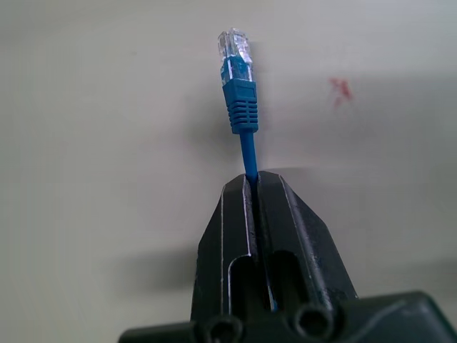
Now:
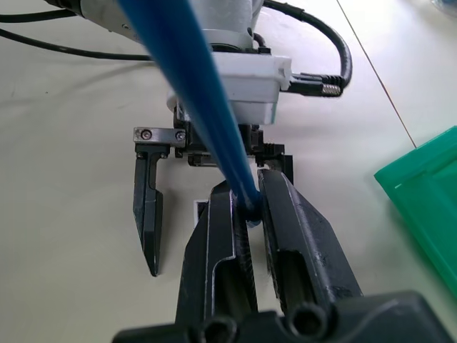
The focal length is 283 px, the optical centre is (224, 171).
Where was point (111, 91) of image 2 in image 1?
out of view
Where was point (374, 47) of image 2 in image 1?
out of view
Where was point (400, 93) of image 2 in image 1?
out of view
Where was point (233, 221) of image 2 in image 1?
on the gripper
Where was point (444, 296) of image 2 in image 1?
out of view
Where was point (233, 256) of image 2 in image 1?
on the gripper
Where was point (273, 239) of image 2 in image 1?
on the gripper
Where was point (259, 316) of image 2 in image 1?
on the gripper
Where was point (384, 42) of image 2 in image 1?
out of view
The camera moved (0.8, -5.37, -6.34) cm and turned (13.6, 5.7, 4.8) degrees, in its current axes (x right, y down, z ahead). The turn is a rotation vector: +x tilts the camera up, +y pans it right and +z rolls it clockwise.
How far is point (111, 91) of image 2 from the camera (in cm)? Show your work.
Same point in image 1: out of view, so can't triangulate
Depth ≈ 24.3 cm
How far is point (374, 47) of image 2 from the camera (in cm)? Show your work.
Same point in image 1: out of view, so can't triangulate
Depth ≈ 33.3 cm
